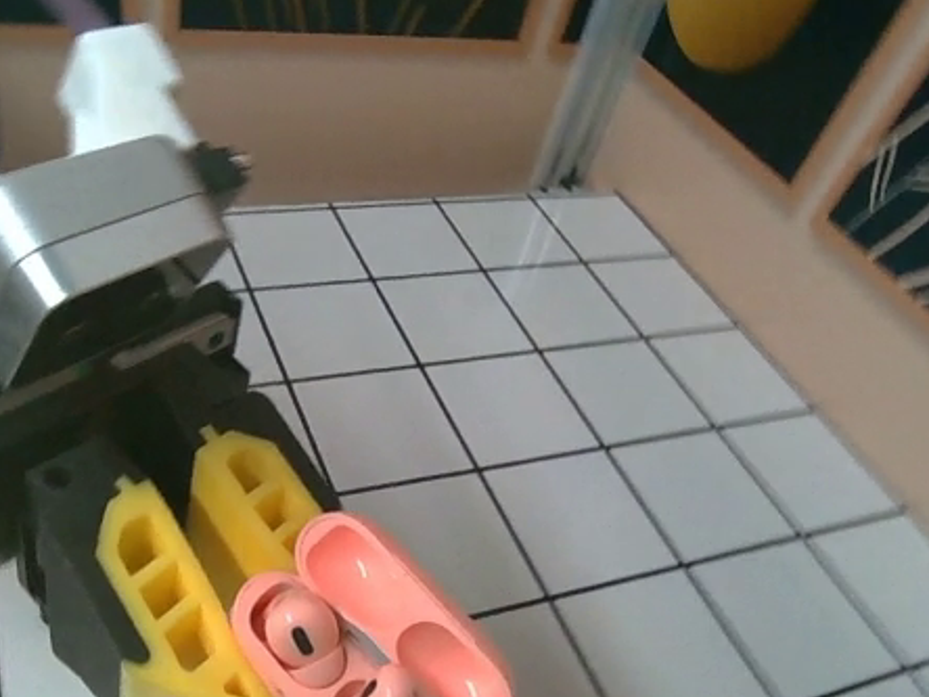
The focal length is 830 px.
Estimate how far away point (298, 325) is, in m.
0.60
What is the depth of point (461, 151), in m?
0.81
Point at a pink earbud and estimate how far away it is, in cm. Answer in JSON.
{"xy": [304, 633], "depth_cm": 17.1}
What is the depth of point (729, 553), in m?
0.53
